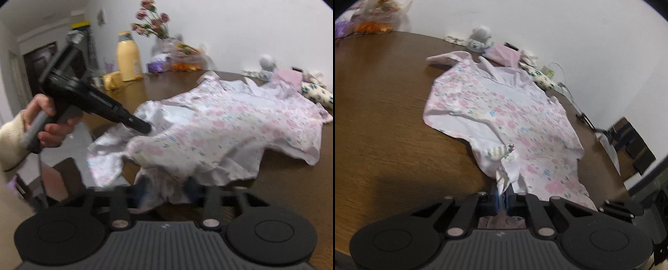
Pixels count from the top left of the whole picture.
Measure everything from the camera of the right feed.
- Looking at this photo, would you say the pink floral garment at [501, 116] is nearer to the camera than the folded pink cloth at [503, 55]? (Y/N)
- Y
- By how much does the camera's distance to the small white round gadget at [481, 33] exceed its distance to point [528, 208]?
- 17.1 in
- depth check: point [559, 47] beyond the brown wooden tabletop at [381, 116]? (Y/N)
- Y
